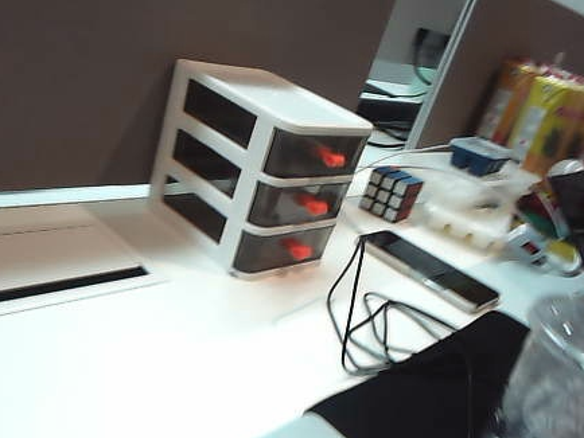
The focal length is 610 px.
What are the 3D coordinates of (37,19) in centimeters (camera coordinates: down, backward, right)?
(-15.5, -47.9, -19.8)

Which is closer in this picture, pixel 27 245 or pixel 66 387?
pixel 66 387

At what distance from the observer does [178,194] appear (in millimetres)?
620

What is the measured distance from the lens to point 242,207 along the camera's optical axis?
0.55 metres

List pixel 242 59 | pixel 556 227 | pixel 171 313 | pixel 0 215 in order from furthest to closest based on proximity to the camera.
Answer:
pixel 556 227
pixel 242 59
pixel 0 215
pixel 171 313

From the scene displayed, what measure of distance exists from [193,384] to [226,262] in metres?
0.17

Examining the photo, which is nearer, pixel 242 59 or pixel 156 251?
pixel 156 251

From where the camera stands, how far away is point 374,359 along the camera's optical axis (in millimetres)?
514

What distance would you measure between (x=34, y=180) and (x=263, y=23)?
280 millimetres

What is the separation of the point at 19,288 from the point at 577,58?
3.707 feet

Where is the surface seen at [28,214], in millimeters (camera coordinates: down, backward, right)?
(-4, -557, -243)

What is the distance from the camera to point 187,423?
37.7 centimetres

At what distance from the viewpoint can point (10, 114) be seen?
503mm

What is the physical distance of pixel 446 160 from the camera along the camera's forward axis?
2.993 ft

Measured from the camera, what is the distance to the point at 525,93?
101.2 cm

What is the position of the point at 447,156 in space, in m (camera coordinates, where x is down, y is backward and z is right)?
(-0.091, -0.921, 0.228)

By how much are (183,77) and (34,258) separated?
21.9 centimetres

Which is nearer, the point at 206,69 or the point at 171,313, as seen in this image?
the point at 171,313

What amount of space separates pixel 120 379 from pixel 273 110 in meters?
0.26

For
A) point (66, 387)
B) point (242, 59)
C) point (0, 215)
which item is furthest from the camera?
point (242, 59)

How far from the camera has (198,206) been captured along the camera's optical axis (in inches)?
23.60

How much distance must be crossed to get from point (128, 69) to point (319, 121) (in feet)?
0.59

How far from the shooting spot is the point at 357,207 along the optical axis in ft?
2.83
